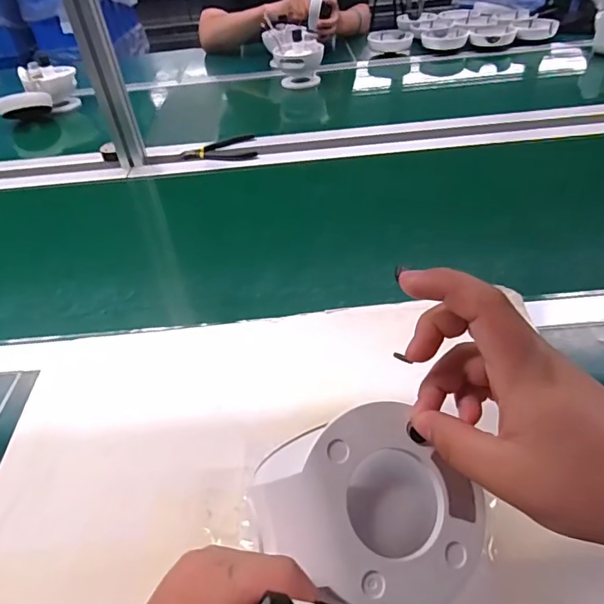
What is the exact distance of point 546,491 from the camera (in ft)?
0.572

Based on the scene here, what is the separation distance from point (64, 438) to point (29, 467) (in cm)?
3.4

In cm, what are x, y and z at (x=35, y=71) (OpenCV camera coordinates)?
(-63.0, -54.5, 113.0)

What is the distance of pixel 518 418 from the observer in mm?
182

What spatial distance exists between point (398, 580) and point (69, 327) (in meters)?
0.457

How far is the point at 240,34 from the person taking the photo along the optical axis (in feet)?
4.717

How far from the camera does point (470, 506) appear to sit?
0.232 m

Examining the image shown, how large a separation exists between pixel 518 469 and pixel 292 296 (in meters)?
0.393

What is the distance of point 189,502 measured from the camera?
0.367m

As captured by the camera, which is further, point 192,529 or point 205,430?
point 205,430

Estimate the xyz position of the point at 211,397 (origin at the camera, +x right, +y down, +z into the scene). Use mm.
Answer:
(-84, 89, 445)

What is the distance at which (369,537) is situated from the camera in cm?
23.1

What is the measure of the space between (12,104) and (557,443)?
1265 millimetres

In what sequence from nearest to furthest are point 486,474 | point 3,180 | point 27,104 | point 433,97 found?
point 486,474
point 3,180
point 27,104
point 433,97

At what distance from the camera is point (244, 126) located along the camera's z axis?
1247mm

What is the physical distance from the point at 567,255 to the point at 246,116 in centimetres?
87.6

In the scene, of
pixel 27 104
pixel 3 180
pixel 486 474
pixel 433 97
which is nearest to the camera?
pixel 486 474

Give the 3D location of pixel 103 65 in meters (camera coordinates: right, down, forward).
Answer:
(-0.317, -0.378, 0.763)

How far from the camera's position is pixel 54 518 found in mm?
365

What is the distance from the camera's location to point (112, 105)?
0.800 meters

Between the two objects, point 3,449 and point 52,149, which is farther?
point 52,149

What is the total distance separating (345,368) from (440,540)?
220 millimetres

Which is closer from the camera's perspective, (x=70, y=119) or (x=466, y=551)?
(x=466, y=551)
